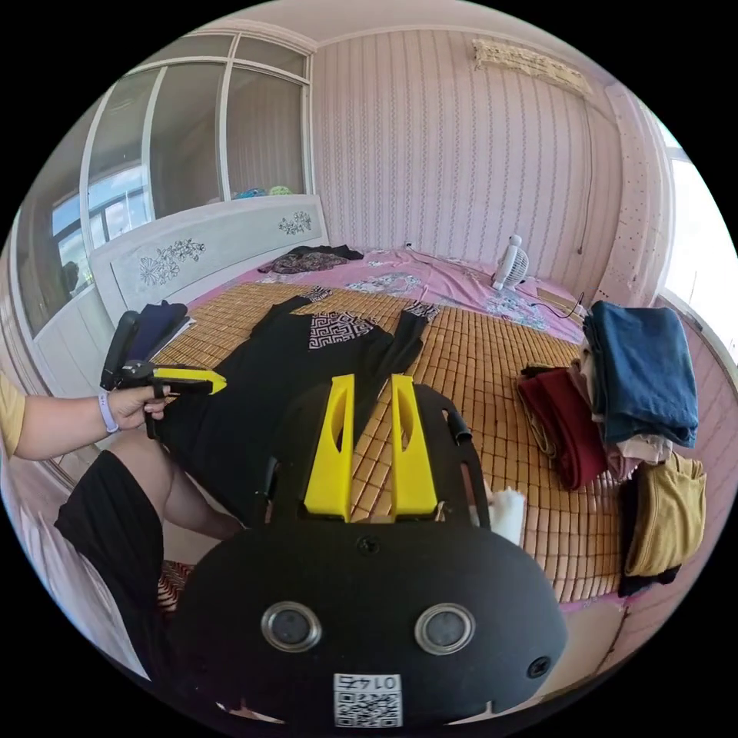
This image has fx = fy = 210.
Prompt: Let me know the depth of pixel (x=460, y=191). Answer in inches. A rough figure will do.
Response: Looks like 48in.

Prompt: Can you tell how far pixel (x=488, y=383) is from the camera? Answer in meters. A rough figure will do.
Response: The camera is 0.47m from pixel (x=488, y=383).

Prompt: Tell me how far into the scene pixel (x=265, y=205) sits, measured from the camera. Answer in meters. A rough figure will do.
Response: It's 1.18m away.

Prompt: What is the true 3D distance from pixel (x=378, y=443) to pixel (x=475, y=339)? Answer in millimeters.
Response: Somewhere around 464mm.

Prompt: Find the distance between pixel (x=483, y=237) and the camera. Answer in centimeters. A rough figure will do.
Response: 139cm or so.

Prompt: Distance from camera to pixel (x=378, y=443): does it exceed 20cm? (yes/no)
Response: Yes.

